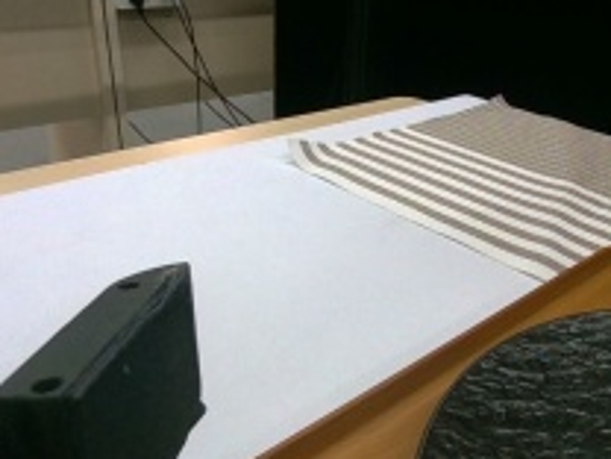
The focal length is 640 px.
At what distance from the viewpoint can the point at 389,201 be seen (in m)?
0.46

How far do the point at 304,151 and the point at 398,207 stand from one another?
120 mm

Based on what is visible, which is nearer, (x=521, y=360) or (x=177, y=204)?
(x=521, y=360)

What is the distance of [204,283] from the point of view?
0.35 m

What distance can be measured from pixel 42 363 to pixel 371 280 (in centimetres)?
29.0

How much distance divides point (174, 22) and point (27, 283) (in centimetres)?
124.0

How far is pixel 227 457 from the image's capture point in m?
0.24

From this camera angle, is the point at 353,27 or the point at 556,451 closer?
the point at 556,451

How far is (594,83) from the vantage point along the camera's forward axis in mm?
918

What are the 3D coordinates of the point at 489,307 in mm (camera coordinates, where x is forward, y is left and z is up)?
(333, -99, -42)

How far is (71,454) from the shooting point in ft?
0.22

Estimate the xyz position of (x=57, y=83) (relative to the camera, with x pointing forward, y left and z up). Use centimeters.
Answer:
(137.4, 50.1, 29.7)

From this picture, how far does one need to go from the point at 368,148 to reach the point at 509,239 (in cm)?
18.5

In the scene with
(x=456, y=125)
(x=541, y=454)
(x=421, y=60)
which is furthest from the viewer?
(x=421, y=60)

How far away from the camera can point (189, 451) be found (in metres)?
0.24

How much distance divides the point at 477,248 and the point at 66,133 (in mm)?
1217

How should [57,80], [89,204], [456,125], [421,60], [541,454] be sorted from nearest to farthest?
1. [541,454]
2. [89,204]
3. [456,125]
4. [421,60]
5. [57,80]

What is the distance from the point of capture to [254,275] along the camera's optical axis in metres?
0.36

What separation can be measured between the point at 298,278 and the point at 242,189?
0.13m

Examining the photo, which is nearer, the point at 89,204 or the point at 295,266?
the point at 295,266

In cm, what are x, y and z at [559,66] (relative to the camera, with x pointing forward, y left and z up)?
(96.1, -39.7, 25.5)

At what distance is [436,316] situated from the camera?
0.33m

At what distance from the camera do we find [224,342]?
304 mm
